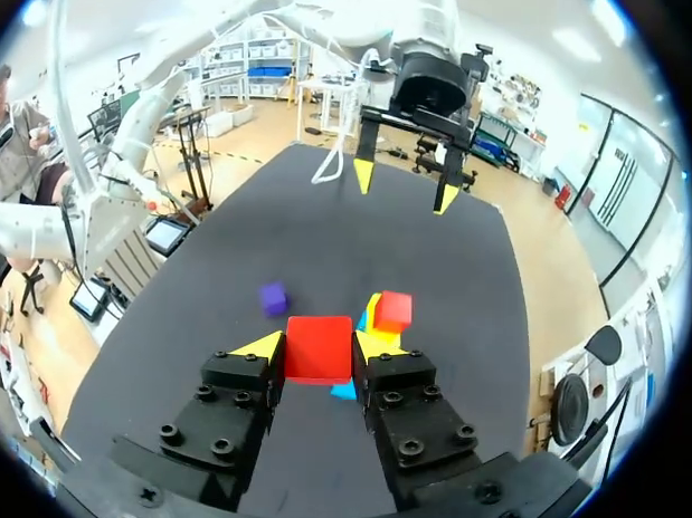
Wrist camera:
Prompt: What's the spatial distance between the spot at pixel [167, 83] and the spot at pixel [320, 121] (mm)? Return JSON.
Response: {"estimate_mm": 2903}

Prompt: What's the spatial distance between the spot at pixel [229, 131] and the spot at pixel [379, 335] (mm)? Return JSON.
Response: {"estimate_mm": 3156}

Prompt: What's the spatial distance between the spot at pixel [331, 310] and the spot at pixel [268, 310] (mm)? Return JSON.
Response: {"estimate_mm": 88}

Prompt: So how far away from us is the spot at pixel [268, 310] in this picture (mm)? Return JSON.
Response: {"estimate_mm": 299}

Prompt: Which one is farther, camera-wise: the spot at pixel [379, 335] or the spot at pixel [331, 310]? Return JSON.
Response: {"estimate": "spot at pixel [331, 310]"}

